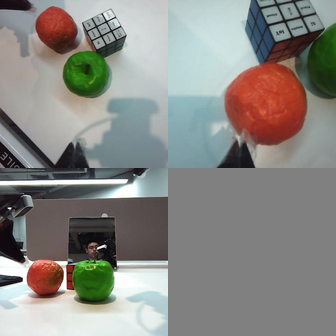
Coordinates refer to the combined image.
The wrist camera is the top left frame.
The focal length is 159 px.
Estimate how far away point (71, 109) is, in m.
0.310
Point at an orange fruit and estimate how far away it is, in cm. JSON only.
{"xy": [57, 28], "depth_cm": 26.5}
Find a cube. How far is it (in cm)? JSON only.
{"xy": [105, 32], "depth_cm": 27.0}
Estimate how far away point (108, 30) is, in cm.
27.0
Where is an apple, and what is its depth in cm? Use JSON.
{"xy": [86, 74], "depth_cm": 25.4}
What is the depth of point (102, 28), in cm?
27.1
